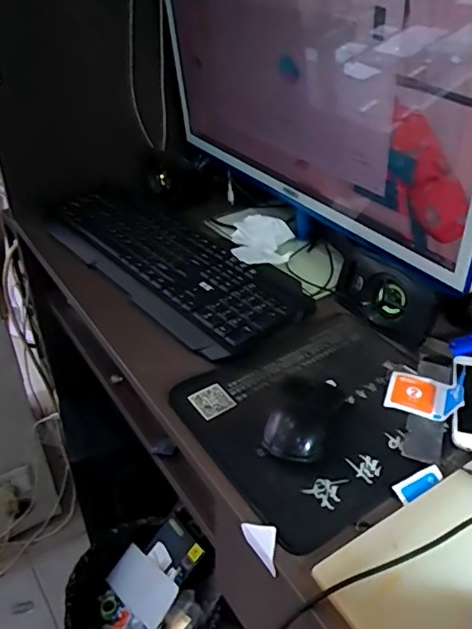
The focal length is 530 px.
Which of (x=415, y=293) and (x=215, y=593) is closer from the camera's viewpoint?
(x=415, y=293)

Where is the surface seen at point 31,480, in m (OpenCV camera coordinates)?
(-0.429, 0.349, 1.107)

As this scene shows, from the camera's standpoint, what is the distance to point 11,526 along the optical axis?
3.682 ft

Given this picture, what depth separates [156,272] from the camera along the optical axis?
0.673 meters

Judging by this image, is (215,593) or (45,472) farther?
(45,472)

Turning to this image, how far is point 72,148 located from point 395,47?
1.020 m

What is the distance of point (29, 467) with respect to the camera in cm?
109.0

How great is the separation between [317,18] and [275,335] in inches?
27.50

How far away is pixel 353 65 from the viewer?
1.508 metres

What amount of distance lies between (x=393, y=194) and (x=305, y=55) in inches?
22.09

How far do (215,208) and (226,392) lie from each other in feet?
1.338

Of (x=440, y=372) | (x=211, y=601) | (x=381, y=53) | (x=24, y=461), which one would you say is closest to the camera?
(x=440, y=372)

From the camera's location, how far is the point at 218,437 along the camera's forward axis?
1.629 feet

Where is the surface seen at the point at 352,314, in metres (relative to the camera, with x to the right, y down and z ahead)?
(0.140, 0.000, 0.635)

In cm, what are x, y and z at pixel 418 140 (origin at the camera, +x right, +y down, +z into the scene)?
(17.6, -16.8, 51.1)

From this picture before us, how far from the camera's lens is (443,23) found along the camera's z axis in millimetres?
1573

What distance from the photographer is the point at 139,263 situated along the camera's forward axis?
2.260 feet

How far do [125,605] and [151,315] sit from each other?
583 mm

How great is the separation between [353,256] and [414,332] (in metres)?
0.117

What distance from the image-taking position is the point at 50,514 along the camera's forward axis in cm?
120.8

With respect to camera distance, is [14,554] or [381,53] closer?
[14,554]

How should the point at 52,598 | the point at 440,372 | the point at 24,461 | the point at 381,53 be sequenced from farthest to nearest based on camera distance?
the point at 381,53
the point at 52,598
the point at 24,461
the point at 440,372

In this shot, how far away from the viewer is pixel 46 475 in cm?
112.4
